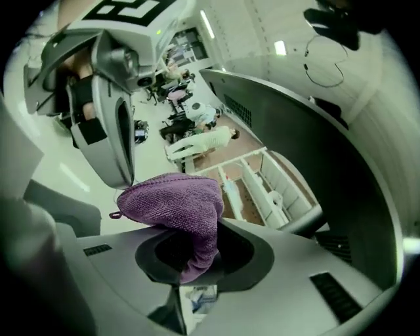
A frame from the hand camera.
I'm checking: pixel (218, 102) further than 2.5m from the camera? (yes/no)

yes

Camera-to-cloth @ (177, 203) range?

0.08m

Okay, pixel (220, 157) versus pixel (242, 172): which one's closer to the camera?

pixel (242, 172)

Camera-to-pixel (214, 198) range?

0.10m

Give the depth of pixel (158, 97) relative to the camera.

2.39m

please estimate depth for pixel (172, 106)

4.33m

